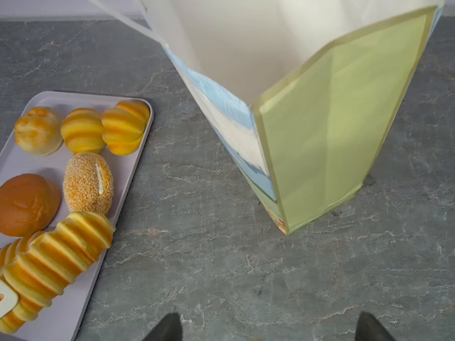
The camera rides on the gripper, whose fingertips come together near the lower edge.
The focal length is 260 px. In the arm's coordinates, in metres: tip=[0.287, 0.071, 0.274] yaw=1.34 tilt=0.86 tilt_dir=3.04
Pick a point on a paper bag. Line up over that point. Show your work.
Paper bag: pixel (327, 123)
Going straight down, the gripper lands at: (294, 302)
Offset right in the picture: about 0.035 m
Offset up in the picture: about 0.107 m
Picture right, in the arm's axes = (cos(yaw), sin(yaw)) = (cos(1.34), sin(1.34)) = (0.229, 0.973)
Picture up, in the arm's axes = (-sin(yaw), cos(yaw)) = (-0.973, 0.229)
Move = offset right * picture right + offset up * picture up = 0.035 * (0.229, 0.973) + 0.107 * (-0.973, 0.229) = (-0.096, 0.059) m
New position = tip + move = (0.287, 0.071) + (-0.096, 0.059) = (0.191, 0.130) m
Length of the move = sqrt((-0.096)^2 + 0.059^2) = 0.113 m
Lined up before the move (within 0.02 m)? 0.113 >= 0.02, so no
